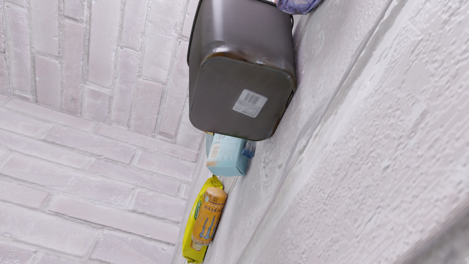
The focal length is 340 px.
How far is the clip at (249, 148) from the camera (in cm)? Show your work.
Opposite edges: (254, 141), (246, 157)
Actual span ~ 3.7 cm
Span in pixels = sqrt((254 - 246)**2 + (157 - 141)**2) = 18 px
Depth = focal length * actual span / span in pixels = 340 * 3.7 / 18 = 69.9 cm
